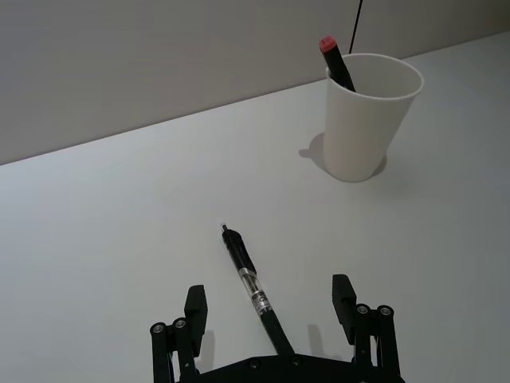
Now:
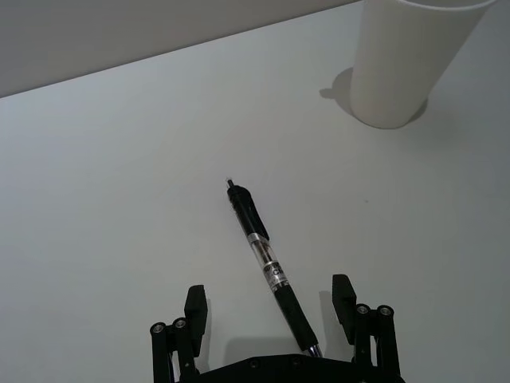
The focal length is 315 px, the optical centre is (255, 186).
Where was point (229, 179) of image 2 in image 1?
[223, 225]
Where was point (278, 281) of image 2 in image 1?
[263, 306]
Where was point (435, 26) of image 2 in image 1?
[378, 107]
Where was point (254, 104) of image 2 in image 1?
[244, 162]
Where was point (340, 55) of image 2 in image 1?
[315, 122]
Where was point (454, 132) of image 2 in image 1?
[410, 184]
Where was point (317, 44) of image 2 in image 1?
[296, 113]
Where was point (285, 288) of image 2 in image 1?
[269, 312]
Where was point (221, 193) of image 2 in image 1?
[216, 236]
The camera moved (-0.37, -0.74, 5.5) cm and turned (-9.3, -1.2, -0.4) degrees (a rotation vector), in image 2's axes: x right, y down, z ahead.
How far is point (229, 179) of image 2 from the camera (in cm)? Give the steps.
Same point in image 1: (223, 225)
Lens distortion: small
With the camera's turn undone = (223, 225) rotated by (9.3, 1.2, 0.4) degrees = (230, 173)
Shift in y = 173 - 179 = -6 px, too small to triangulate
Depth ~ 25.2 cm
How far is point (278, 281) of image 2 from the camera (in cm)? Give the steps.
Same point in image 1: (263, 306)
Lens distortion: small
With the camera's turn undone = (263, 306) rotated by (9.3, 1.2, 0.4) degrees = (268, 251)
Shift in y = 251 - 281 = -30 px
Pixels from centre = 251 - 186 = 65 px
Depth = (focal length * move down - pixels from centre * move ahead) / shift = (315 * (-0.74) - 65 * 5.5) / (-30) = (-233.1 - 357.5) / (-30) = -590.6 / (-30) = 19.7 cm
